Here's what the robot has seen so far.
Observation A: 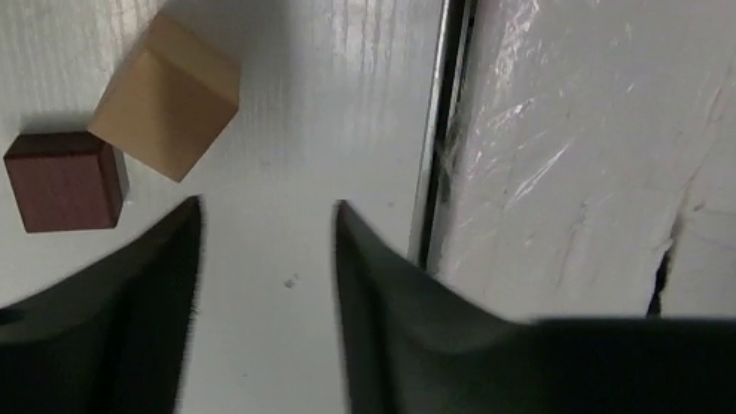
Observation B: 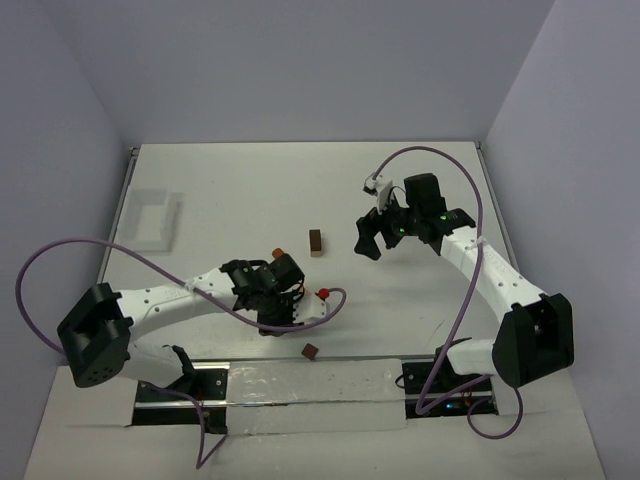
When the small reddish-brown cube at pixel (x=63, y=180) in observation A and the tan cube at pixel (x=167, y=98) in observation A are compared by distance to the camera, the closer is the tan cube.
